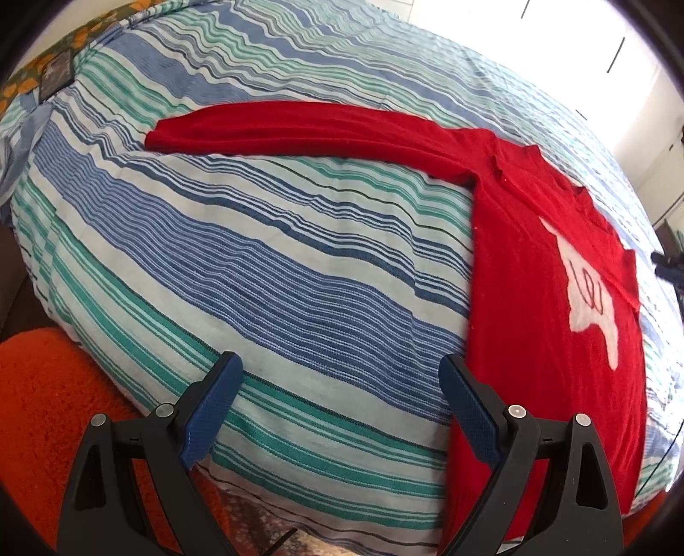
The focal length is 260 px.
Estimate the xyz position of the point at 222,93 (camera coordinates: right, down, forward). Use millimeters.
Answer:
(-142, -231, 238)

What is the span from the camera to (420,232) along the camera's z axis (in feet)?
0.575

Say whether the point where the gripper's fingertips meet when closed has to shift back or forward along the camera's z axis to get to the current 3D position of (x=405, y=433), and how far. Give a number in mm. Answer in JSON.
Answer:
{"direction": "back", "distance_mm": 22}

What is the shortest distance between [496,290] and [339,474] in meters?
0.148

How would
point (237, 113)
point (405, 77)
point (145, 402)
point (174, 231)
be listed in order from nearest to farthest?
1. point (145, 402)
2. point (174, 231)
3. point (237, 113)
4. point (405, 77)

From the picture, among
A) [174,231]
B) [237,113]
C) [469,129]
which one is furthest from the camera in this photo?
[469,129]

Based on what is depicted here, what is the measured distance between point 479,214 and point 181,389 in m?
0.234

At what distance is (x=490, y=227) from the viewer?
18.7 centimetres

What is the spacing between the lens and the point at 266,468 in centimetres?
8.7

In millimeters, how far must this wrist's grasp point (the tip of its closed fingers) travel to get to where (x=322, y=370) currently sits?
18

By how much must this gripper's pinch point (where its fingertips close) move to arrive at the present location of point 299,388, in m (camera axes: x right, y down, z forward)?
(-0.017, 0.011, -0.023)

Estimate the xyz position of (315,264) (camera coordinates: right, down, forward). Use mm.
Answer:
(-13, -10, 146)

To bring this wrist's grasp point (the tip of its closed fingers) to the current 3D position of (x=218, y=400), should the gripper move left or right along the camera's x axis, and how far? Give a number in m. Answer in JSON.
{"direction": "left", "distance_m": 0.042}

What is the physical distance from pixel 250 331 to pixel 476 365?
12.3 cm

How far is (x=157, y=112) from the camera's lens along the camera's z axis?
21.0 centimetres

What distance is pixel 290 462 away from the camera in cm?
9.0

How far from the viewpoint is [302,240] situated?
0.504ft

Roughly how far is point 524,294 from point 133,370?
0.245 meters

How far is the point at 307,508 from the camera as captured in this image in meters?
0.084

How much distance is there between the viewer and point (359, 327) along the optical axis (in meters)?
0.131

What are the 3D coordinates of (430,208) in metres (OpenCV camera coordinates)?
(0.071, -0.057, 0.190)

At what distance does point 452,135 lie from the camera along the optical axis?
0.263 metres

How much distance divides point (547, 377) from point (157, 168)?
13.42 inches

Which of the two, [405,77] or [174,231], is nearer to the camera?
[174,231]

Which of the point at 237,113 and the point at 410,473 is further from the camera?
the point at 237,113

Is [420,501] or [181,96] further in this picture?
[181,96]

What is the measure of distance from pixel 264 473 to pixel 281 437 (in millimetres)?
19
